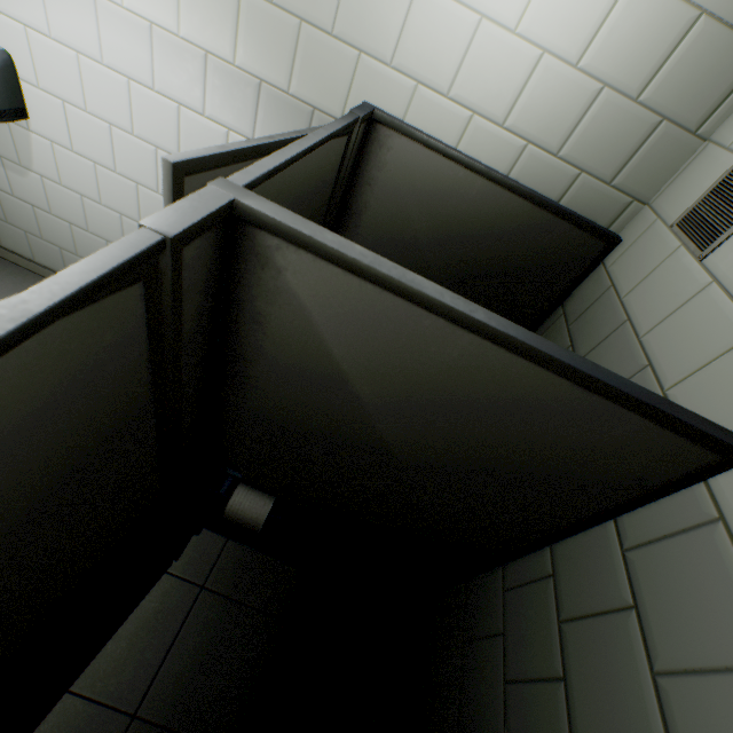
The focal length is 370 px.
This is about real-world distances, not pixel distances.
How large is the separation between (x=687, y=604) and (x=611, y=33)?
66.0 inches

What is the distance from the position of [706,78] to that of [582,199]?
47cm

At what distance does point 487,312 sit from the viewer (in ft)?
2.39

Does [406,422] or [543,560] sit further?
[543,560]

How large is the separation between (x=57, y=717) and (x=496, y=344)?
7.22ft

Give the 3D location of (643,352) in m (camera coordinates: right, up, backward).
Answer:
(0.88, 0.05, -1.17)

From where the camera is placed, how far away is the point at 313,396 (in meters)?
0.99

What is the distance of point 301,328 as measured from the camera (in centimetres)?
83

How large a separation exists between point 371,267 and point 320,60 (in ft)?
4.35

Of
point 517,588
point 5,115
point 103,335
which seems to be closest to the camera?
point 103,335

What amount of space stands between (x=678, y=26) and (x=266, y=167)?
1.44 metres

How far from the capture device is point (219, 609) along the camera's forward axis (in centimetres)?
186

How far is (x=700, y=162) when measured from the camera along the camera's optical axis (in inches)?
51.8

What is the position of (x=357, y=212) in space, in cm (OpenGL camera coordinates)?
(-4, 73, -173)

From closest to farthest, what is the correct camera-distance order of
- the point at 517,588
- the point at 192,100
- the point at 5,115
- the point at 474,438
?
the point at 474,438 < the point at 517,588 < the point at 192,100 < the point at 5,115

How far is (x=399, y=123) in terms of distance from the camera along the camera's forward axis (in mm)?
1453

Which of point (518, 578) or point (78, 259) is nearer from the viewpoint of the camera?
point (518, 578)

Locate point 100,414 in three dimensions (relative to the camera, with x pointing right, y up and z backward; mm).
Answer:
(-464, -83, -639)

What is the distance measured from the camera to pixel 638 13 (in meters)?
1.18

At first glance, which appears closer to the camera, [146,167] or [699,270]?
[699,270]

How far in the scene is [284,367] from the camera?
94cm

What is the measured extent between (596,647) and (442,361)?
0.80 meters

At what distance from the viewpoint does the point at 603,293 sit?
1516mm
